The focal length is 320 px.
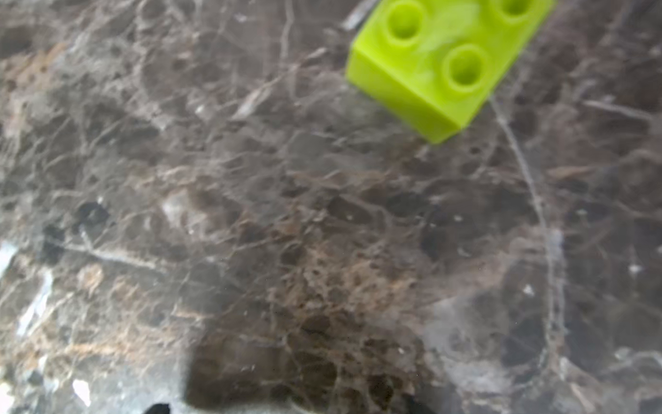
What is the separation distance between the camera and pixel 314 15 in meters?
0.098

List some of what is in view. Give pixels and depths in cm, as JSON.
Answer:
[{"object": "table", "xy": [75, 185], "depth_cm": 9.4}, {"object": "lime brick", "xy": [450, 35], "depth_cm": 7.9}]

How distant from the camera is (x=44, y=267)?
0.304ft

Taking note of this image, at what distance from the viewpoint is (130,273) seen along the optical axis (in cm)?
9.4

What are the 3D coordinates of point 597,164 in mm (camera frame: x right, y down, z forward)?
(72, -10, 102)

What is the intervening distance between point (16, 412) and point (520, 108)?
183 millimetres

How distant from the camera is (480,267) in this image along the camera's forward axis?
0.100m

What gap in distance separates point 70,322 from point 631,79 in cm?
17.8

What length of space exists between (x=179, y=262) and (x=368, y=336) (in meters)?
0.062

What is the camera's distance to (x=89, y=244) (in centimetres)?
9.4

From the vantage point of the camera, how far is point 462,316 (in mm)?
99

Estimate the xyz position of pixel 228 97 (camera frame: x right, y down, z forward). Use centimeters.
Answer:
(-3.1, -3.1, 9.7)

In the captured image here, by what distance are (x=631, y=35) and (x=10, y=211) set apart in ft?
0.620

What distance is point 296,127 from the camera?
98mm

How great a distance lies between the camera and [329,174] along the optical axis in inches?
3.86
